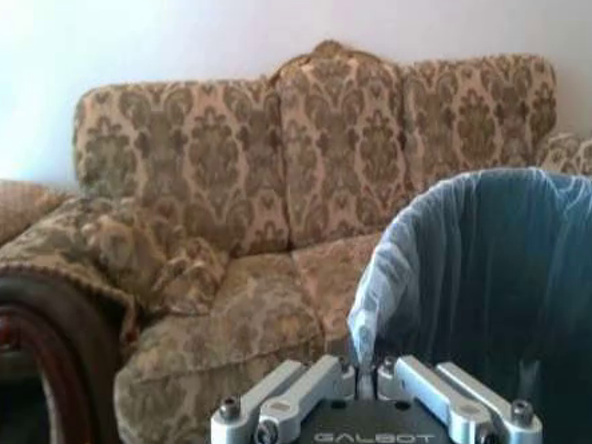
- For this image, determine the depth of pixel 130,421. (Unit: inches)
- 44.5 in
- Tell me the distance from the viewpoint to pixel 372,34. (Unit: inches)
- 79.8 in
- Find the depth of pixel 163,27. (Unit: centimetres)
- 188.9 cm
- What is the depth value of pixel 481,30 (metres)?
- 2.107 m
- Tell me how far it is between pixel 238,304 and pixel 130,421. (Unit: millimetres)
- 352 mm
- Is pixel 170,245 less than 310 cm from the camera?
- Yep
